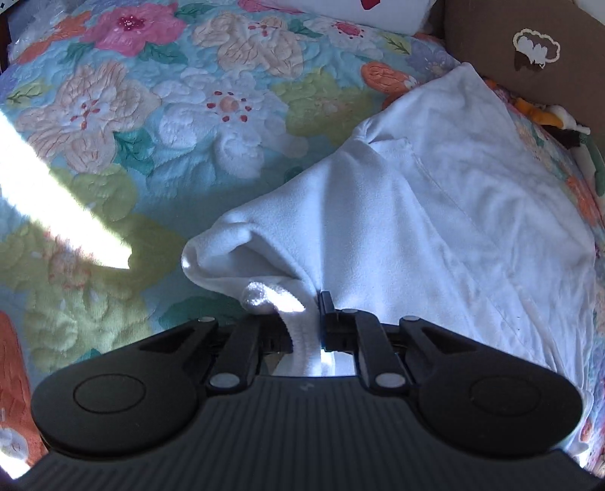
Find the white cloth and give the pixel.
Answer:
(416, 212)

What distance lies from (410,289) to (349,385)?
12.4 centimetres

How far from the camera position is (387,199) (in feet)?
0.63

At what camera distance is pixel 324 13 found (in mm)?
364

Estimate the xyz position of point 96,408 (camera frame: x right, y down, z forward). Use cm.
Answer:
(-4.7, 4.0, 4.1)

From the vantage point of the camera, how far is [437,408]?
0.160 feet

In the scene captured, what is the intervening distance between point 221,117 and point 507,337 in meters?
0.33

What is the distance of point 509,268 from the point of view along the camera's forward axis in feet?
0.78

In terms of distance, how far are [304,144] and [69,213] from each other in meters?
0.20

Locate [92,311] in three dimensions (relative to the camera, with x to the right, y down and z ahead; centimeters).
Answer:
(-12.7, 4.7, 12.8)

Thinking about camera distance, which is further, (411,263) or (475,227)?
(475,227)

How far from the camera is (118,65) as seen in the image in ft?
0.64

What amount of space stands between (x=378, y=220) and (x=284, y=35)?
0.872 feet

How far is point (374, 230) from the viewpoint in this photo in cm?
18.1

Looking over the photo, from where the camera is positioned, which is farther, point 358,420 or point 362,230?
point 362,230

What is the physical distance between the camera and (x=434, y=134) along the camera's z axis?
0.30 meters

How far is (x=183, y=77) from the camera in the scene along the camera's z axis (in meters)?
0.23
